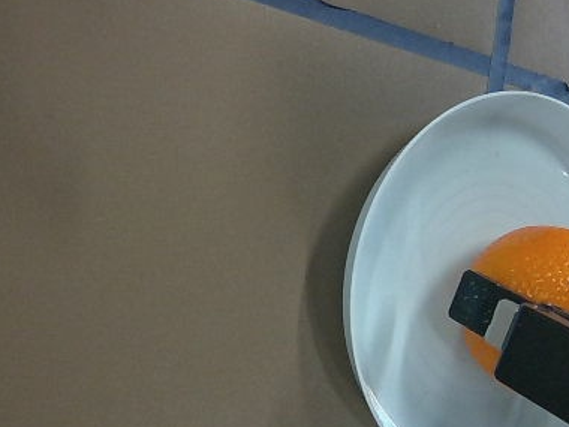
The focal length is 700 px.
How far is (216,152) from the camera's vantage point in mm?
274

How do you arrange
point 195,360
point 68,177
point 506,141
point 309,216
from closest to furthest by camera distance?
point 68,177 → point 195,360 → point 309,216 → point 506,141

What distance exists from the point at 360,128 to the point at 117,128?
10.5 cm

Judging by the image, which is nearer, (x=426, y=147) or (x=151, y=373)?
(x=151, y=373)

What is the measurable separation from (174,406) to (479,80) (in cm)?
20.4

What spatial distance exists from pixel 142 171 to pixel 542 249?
0.171m

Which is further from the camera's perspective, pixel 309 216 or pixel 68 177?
pixel 309 216

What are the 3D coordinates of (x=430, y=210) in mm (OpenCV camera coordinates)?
(67, -1, 318)

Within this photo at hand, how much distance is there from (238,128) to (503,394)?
0.190 metres

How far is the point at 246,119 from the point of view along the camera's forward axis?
279 mm

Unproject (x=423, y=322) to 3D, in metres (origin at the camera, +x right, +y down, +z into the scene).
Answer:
(0.064, 0.050, 0.320)

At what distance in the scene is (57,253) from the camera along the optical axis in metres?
0.249

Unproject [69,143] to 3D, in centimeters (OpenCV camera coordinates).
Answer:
(-7.6, -2.5, 24.9)

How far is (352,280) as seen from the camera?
28.3cm

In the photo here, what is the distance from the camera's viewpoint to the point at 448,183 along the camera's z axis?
322 millimetres

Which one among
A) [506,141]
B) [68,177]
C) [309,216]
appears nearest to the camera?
[68,177]

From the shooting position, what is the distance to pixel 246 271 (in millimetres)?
282

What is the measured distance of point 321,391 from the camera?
0.301m

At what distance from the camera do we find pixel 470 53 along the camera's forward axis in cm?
32.9

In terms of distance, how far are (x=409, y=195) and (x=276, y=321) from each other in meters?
0.082

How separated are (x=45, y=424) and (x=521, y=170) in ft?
0.795

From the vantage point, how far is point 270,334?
28.8 cm

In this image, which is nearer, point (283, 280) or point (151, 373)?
point (151, 373)
